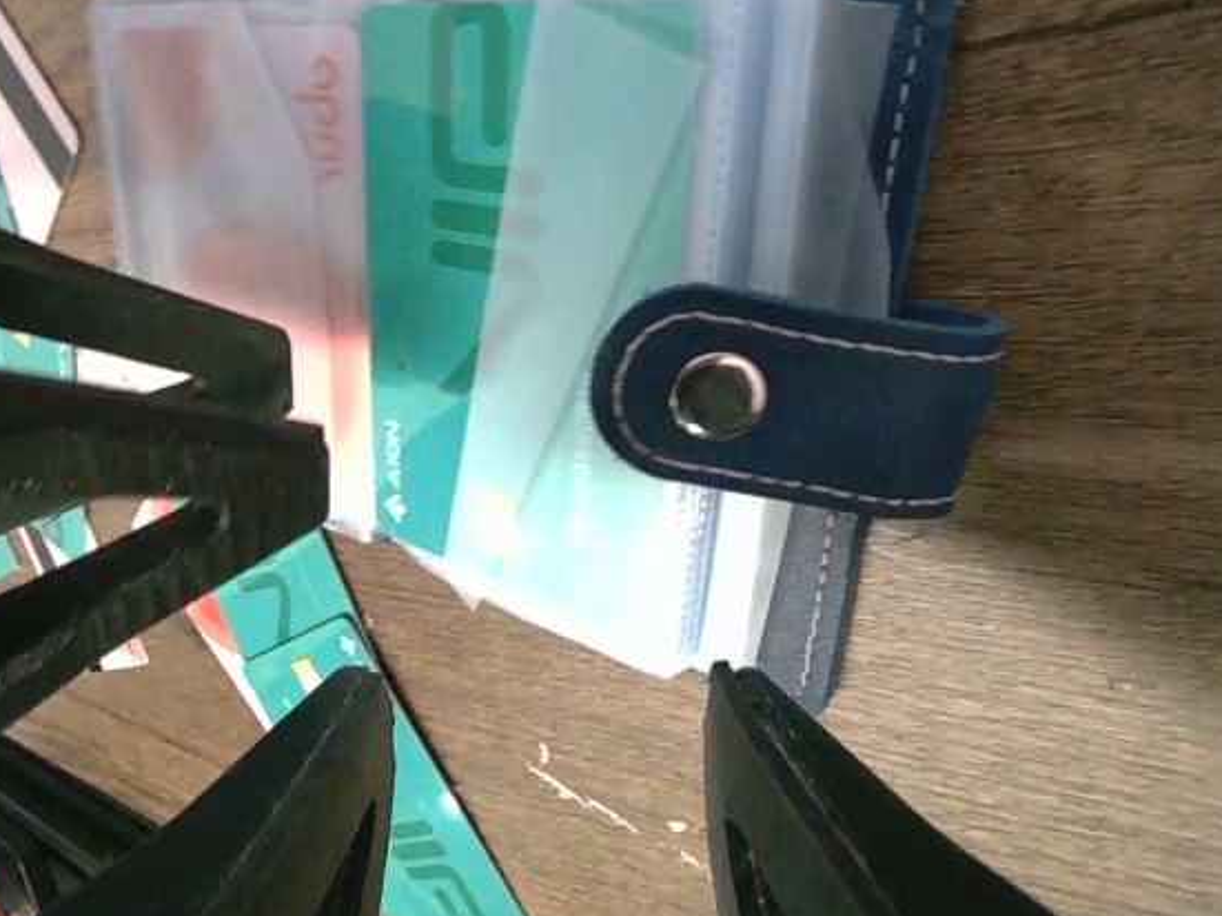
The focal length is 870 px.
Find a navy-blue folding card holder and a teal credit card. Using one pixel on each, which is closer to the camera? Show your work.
Navy-blue folding card holder: pixel (861, 433), depth ≈ 8.9 cm
Teal credit card: pixel (531, 123), depth ≈ 11.2 cm
Comparison: 8.9 < 11.2
Closer to the camera: navy-blue folding card holder
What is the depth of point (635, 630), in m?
0.13
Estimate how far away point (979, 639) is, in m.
0.11
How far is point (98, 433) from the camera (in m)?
0.10
